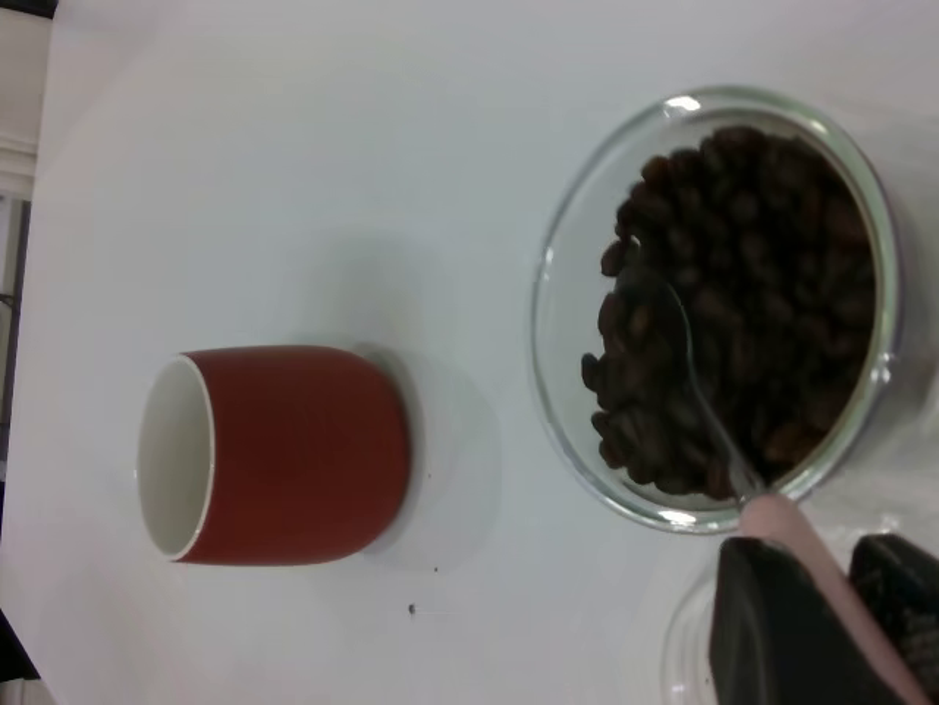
From the image, the width of the red cup is estimated at 11.1 cm.
